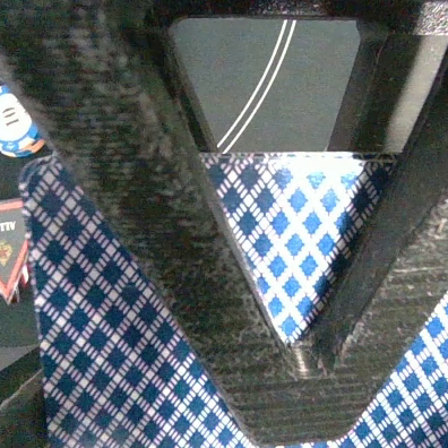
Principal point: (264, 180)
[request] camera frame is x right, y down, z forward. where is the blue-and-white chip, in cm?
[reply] (-14.6, -3.4, 25.5)
